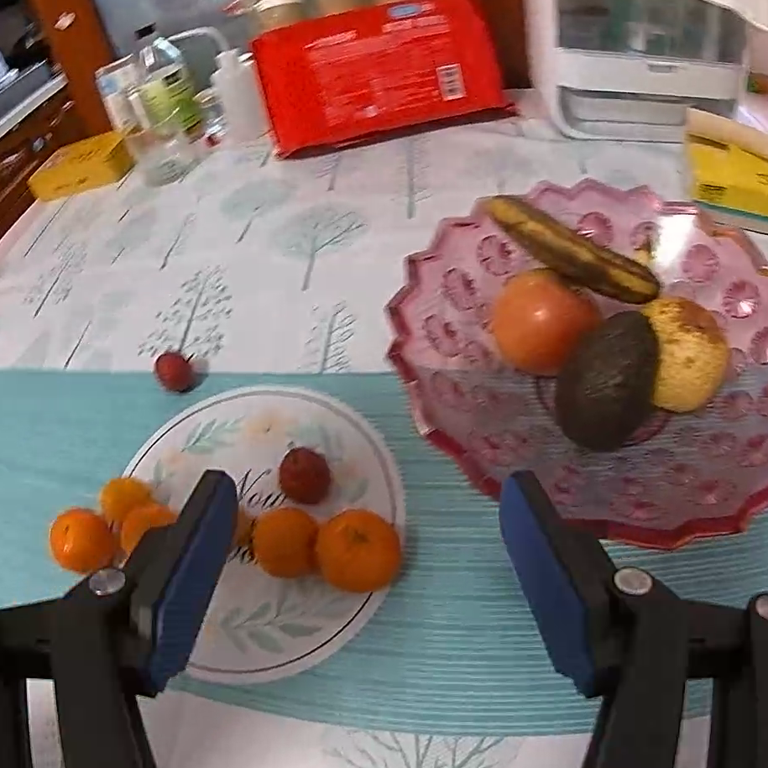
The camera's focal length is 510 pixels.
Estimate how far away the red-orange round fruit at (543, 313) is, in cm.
30.9
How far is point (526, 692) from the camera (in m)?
0.203
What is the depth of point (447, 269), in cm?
33.1
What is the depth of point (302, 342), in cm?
38.6
